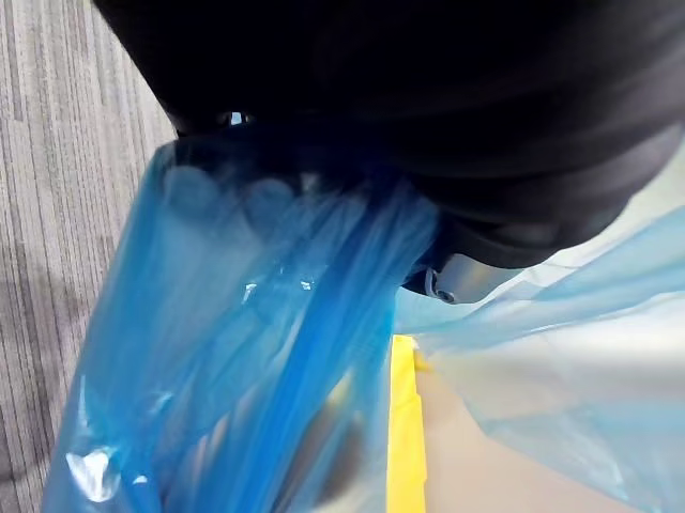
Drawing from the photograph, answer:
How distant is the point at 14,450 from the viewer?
0.43 metres

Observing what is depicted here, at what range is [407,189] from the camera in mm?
79

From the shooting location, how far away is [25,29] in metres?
0.46

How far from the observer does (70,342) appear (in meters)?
0.49

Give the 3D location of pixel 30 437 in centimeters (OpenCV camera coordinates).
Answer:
(-45.4, 24.1, 44.6)

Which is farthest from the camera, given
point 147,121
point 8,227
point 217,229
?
point 147,121

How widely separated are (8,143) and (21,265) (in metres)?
0.17

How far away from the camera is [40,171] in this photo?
18.46 inches

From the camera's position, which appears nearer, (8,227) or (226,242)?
(226,242)

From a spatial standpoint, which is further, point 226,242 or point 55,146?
point 55,146

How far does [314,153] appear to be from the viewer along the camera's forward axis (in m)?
0.08

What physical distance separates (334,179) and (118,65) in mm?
701

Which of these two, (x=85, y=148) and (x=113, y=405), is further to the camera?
(x=85, y=148)

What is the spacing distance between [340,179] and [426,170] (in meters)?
0.02

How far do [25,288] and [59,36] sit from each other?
0.39m

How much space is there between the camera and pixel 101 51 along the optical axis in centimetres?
53.6

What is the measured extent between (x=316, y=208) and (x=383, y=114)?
2.9cm

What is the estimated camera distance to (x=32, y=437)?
0.45m

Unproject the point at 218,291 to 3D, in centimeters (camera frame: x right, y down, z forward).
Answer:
(-3.5, 0.6, 8.5)

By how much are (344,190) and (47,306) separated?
594 mm

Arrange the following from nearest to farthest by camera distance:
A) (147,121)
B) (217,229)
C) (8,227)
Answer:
(217,229)
(8,227)
(147,121)

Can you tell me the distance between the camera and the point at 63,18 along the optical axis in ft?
1.62

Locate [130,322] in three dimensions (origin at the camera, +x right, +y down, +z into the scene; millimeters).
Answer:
(-58, 15, 85)
